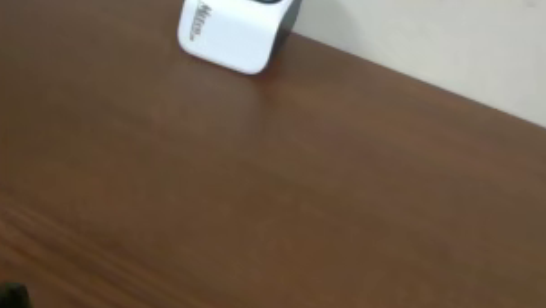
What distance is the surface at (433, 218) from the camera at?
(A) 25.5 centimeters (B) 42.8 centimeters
(B) 42.8 centimeters
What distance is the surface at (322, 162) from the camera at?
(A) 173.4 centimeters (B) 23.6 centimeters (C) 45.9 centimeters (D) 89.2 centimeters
(C) 45.9 centimeters
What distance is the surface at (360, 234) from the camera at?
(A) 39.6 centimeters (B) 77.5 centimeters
(A) 39.6 centimeters
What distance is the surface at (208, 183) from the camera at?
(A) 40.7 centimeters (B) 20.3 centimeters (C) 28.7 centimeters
(A) 40.7 centimeters
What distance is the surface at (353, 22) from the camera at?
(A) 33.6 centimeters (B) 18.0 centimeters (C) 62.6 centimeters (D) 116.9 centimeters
(C) 62.6 centimeters
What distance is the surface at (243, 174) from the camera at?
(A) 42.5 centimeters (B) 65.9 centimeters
(A) 42.5 centimeters
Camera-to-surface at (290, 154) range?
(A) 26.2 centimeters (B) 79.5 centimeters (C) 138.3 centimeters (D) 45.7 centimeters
(D) 45.7 centimeters
